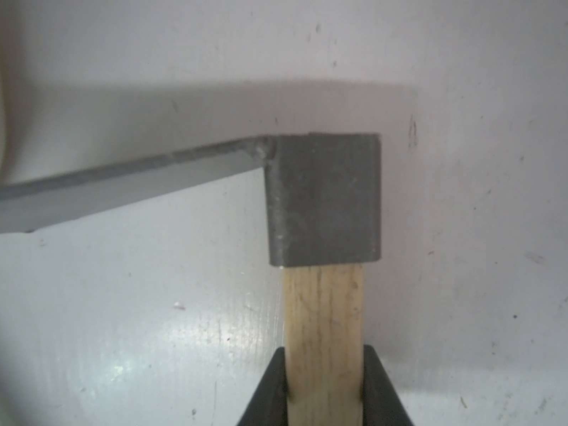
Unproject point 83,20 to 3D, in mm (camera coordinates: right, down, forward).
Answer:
(-67, -61, 88)

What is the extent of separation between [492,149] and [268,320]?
10.4 centimetres

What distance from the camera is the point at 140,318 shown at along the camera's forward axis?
98 millimetres

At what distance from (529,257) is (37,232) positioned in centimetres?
18.8

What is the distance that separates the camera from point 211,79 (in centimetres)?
8.7

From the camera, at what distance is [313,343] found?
6.8cm

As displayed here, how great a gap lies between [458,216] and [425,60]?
0.178 ft

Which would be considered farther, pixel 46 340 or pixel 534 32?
pixel 46 340

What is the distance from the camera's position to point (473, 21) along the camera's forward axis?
8.0 cm

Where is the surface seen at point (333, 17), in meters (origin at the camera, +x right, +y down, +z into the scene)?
(0.017, -0.063, 0.083)

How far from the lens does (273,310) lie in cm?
9.5

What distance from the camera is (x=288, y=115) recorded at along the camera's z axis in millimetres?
87

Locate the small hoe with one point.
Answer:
(322,313)

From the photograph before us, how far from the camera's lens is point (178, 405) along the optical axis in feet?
0.33

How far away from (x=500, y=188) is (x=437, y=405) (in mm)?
86

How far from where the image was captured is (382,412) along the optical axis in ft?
0.20

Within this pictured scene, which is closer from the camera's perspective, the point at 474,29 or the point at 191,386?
the point at 474,29
